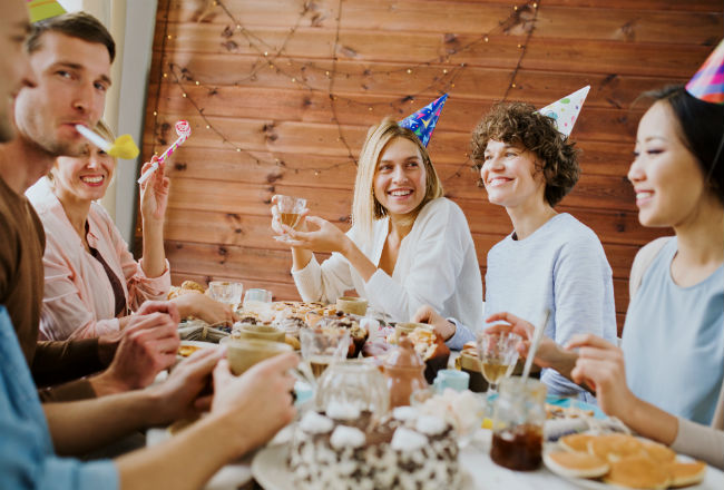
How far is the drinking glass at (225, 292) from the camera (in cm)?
189.2
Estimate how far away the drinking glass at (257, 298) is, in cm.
210.3
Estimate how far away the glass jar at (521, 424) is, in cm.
79.6
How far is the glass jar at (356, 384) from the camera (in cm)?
83.8
